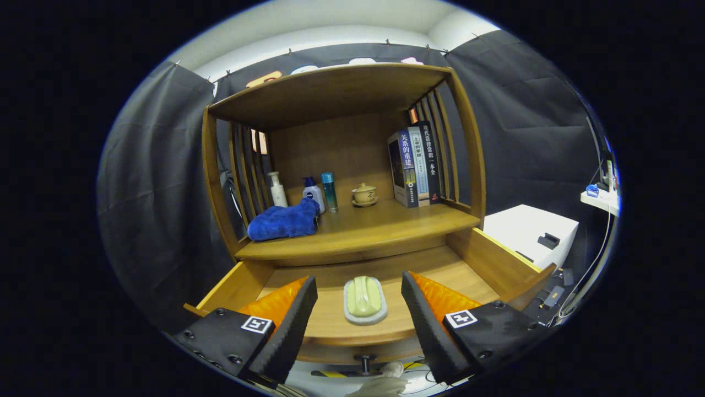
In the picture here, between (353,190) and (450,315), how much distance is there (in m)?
0.52

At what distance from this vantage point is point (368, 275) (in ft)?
1.23

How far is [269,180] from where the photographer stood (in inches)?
20.58

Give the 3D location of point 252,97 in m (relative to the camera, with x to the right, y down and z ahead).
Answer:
(-0.222, -0.261, 0.260)

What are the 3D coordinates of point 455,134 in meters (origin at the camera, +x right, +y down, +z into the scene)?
(0.517, -0.435, 0.793)

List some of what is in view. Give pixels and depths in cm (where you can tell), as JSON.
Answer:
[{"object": "white box", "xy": [530, 230]}, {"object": "white pump bottle", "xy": [277, 188], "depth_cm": 52.2}, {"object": "pulled-out drawer", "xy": [498, 263], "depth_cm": 22.4}, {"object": "small dark knob", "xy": [364, 362]}, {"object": "crumpled blue cloth", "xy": [284, 221], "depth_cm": 35.8}, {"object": "slim teal bottle", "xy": [329, 191], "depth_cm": 54.8}]

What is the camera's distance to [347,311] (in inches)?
9.70

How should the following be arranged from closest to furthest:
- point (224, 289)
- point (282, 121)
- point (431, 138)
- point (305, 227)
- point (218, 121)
1. point (224, 289)
2. point (305, 227)
3. point (431, 138)
4. point (282, 121)
5. point (218, 121)

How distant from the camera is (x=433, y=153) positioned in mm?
438

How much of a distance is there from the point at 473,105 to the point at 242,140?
1.38 meters

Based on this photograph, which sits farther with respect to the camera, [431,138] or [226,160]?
[226,160]

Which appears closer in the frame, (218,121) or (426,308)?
(426,308)

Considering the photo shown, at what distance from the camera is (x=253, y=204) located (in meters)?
0.42

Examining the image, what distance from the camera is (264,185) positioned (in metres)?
0.50

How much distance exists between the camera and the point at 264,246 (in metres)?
0.34

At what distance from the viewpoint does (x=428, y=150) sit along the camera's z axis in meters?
0.44

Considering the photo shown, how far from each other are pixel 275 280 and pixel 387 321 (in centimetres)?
29.5

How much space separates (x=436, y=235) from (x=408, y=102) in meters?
0.45
